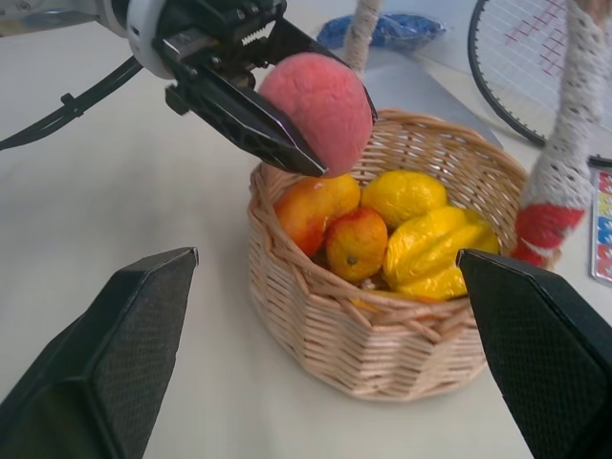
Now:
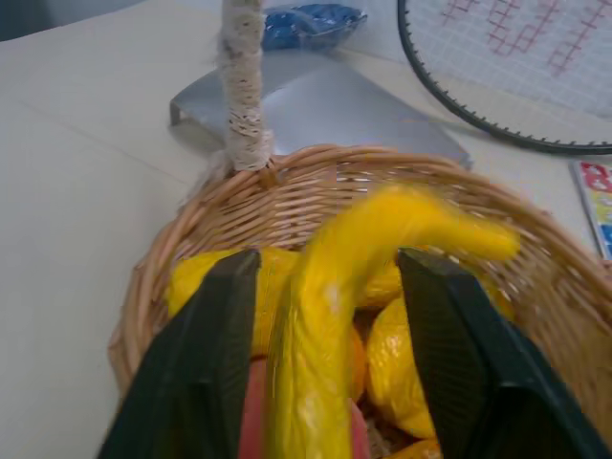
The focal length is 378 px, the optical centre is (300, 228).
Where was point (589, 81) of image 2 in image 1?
out of view
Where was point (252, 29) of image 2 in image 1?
[366, 25]
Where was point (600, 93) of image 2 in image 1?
out of view
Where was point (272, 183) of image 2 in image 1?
moved
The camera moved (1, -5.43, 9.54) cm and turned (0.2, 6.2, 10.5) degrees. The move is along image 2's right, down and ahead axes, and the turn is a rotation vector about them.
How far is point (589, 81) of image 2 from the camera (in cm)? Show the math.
Same point in image 1: out of view, so can't triangulate
Depth by eye ≈ 46.4 cm
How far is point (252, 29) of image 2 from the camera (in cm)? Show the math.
Same point in image 1: (366, 25)
Lens distortion: small
Corrected for the turn = (366, 25) rotated by (-0.2, -6.2, -10.5) degrees = (287, 23)
Disparity in x = 287 − 252 = 35 px
Pixels from centre = 287 − 300 = -13 px
Depth = (focal length × move right − pixels from centre × move ahead) ÷ disparity = (378 × 1 − (-13) × 9.54) ÷ 35 = (378 − (-124.02)) ÷ 35 = 502.02 ÷ 35 = 14.3 cm
